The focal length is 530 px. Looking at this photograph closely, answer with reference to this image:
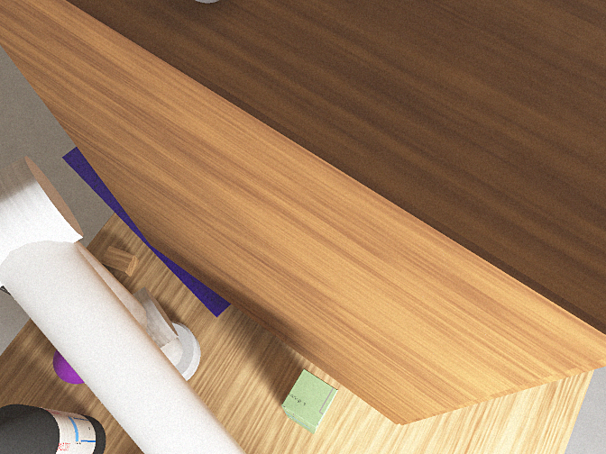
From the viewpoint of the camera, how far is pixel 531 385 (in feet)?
1.019

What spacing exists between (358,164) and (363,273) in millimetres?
105

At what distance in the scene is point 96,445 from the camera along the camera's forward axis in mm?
706

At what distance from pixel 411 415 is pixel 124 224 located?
0.533 m

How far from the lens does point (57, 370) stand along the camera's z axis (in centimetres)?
72.3

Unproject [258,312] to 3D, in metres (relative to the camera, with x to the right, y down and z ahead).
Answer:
(-0.059, 0.113, 0.708)

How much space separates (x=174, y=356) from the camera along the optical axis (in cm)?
71.4

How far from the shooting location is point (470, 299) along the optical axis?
259mm

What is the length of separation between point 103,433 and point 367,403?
36.7cm

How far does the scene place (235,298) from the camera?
29.01 inches

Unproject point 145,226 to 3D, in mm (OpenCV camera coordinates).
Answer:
(-213, -1, 725)

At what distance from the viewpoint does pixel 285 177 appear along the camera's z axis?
0.924 feet

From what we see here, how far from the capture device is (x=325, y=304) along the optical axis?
445 mm

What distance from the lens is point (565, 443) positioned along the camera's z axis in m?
0.733

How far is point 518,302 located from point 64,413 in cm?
61.1

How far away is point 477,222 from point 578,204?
0.046 m

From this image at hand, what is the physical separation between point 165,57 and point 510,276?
189mm

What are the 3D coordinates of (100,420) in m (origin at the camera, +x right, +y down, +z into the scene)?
(-0.283, 0.271, 0.749)
